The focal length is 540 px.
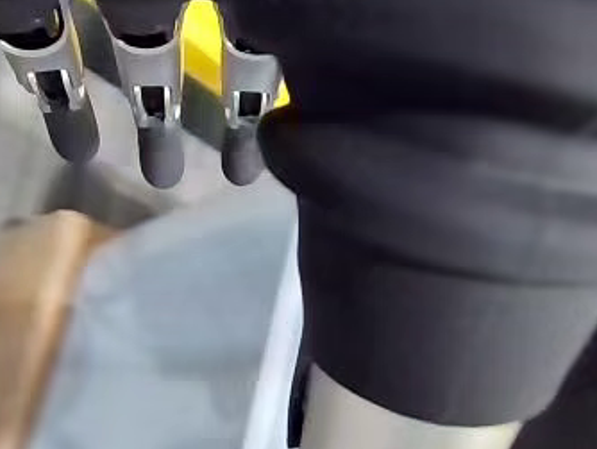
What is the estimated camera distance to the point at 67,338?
52.2 centimetres

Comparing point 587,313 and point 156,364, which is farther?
point 156,364

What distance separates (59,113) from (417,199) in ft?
0.458

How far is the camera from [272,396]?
285 millimetres

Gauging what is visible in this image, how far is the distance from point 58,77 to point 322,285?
11.5 centimetres

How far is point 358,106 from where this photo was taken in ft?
0.205

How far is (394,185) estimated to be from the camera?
0.062m

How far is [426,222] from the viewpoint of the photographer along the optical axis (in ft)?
0.204

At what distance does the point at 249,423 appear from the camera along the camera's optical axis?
0.292 m

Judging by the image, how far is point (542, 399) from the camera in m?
0.078

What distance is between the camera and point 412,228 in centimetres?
6.3

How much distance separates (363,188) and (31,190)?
0.622 m

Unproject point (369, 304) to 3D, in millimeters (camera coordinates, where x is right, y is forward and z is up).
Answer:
(9, 72, -11)

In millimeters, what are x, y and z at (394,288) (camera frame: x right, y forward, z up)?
(12, 69, -8)

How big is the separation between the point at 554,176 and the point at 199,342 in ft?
1.083

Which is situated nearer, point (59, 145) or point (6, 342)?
point (59, 145)

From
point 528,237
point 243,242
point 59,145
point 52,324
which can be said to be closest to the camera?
point 528,237

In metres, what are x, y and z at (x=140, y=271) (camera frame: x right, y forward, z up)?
(-0.139, 0.461, -0.041)

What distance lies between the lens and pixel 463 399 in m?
0.074

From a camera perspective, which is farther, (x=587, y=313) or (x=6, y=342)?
(x=6, y=342)

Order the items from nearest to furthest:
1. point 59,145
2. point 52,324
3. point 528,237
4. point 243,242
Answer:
point 528,237 → point 59,145 → point 243,242 → point 52,324

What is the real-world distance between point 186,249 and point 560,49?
385mm
